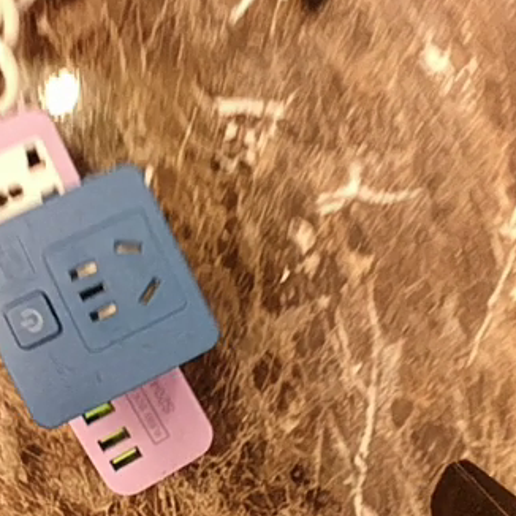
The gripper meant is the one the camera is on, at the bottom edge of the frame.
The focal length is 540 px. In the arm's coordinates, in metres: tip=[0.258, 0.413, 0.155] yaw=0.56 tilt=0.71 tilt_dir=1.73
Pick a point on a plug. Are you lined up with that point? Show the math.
Plug: at (157, 421)
Spot straight below the gripper: (116, 414)
Error right in the image ~ 0.016 m
Error up in the image ~ -0.003 m
Image right, in the arm's axes = (cos(yaw), sin(yaw)) = (cos(0.56), sin(0.56)) = (0.847, 0.531)
Image up, in the arm's axes = (-sin(yaw), cos(yaw)) = (-0.531, 0.847)
Move = error right * image right + error up * image up = 0.016 * (0.847, 0.531) + (-0.003) * (-0.531, 0.847) = (0.015, 0.006) m
New position = tip + move = (0.258, 0.413) + (0.015, 0.006) = (0.273, 0.419) m
Distance to move = sqrt(0.015**2 + 0.006**2) = 0.016 m
Lined up (within 0.02 m)? 0.016 < 0.02, so yes
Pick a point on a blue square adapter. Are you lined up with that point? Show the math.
Blue square adapter: at (91, 303)
Spot straight below the gripper: (116, 414)
Error right in the image ~ -0.017 m
Error up in the image ~ 0.041 m
Image right, in the arm's axes = (cos(yaw), sin(yaw)) = (cos(0.56), sin(0.56)) = (0.847, 0.531)
Image up, in the arm's axes = (-sin(yaw), cos(yaw)) = (-0.531, 0.847)
Move = error right * image right + error up * image up = -0.017 * (0.847, 0.531) + 0.041 * (-0.531, 0.847) = (-0.036, 0.026) m
New position = tip + move = (0.258, 0.413) + (-0.036, 0.026) = (0.222, 0.439) m
Distance to move = sqrt((-0.036)**2 + 0.026**2) = 0.044 m
Lined up (within 0.02 m)? 0.044 >= 0.02, so no
